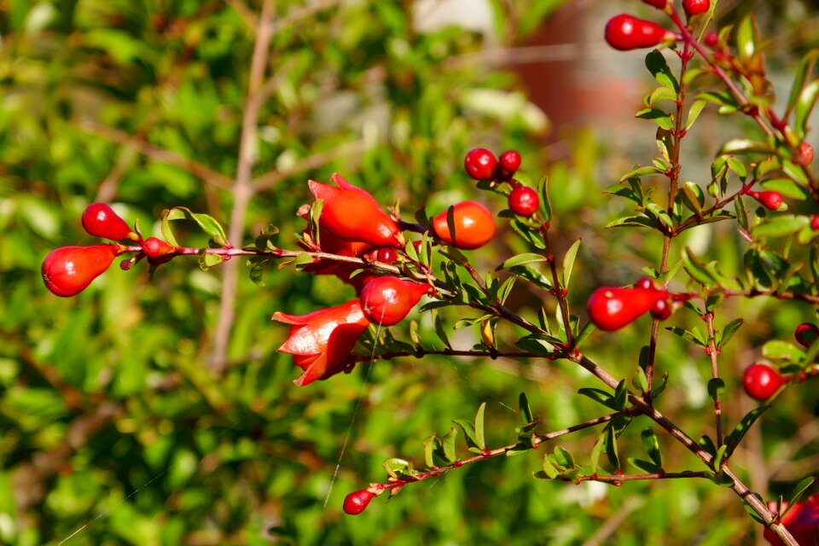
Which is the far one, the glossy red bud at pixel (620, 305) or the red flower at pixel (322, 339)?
The red flower

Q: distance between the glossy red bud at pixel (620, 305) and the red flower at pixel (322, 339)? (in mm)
Approx. 131mm

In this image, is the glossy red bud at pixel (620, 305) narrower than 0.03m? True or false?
True

